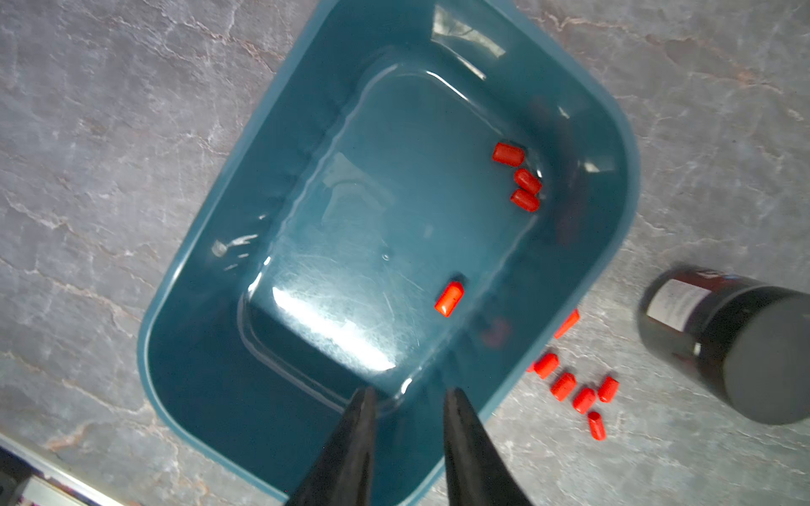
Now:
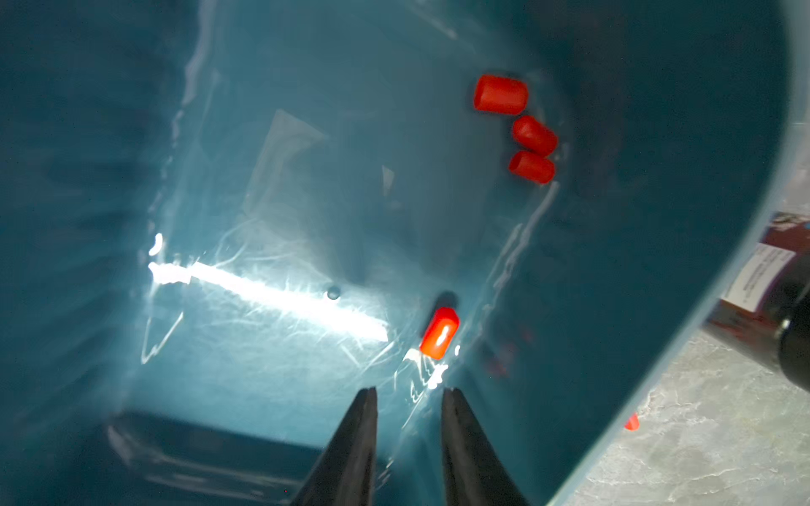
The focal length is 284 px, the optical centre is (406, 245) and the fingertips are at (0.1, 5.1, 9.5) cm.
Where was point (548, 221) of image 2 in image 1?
[530, 236]
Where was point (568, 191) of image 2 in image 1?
[545, 222]
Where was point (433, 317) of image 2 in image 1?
[446, 288]
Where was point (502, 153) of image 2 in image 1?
[506, 189]
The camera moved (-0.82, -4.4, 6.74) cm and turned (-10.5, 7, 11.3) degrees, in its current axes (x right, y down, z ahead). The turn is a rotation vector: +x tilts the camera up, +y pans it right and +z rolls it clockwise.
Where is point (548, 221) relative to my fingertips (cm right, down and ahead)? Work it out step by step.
Match in image 1: (530, 236)
Lens distortion: small
With the camera's turn undone = (530, 236) rotated by (10.5, -7, -11.3) degrees = (485, 164)
Parallax in x = 485 - 548 = -63 px
Pixels from centre = 485 - 406 = 79 px
Depth = (focal length · move right - pixels from centre · move ahead) / parallax = (284 · (-0.82) - 79 · 6.74) / (-63) = (-232.88 - 532.46) / (-63) = -765.34 / (-63) = 12.1 cm
Right of the camera = (x - centre x) · depth / focal length = (548 - 406) · 12.1 / 284 = 6.0 cm
Down from the camera = (y - centre y) · depth / focal length = (221 - 245) · 12.1 / 284 = -1.0 cm
From the fingertips = (right, down, depth) - fingertips = (6.0, -1.0, 12.1) - (0.1, 5.1, 9.5) = (5.9, -6.1, 2.6) cm
Between the fingers? no
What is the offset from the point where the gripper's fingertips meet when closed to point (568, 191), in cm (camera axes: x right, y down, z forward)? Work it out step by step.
Match in image 1: (545, 222)
Lens distortion: small
With the camera's turn undone = (545, 222) rotated by (10.5, -7, -11.3) degrees = (497, 147)
Parallax in x = 497 - 568 = -71 px
Pixels from centre = 497 - 406 = 91 px
Depth = (focal length · move right - pixels from centre · move ahead) / parallax = (284 · (-0.82) - 91 · 6.74) / (-71) = (-232.88 - 613.34) / (-71) = -846.22 / (-71) = 11.9 cm
Right of the camera ≈ 6.8 cm
Down from the camera ≈ -2.1 cm
From the fingertips = (right, down, depth) - fingertips = (6.8, -2.1, 11.9) - (0.1, 5.1, 9.5) = (6.7, -7.2, 2.4) cm
Between the fingers? no
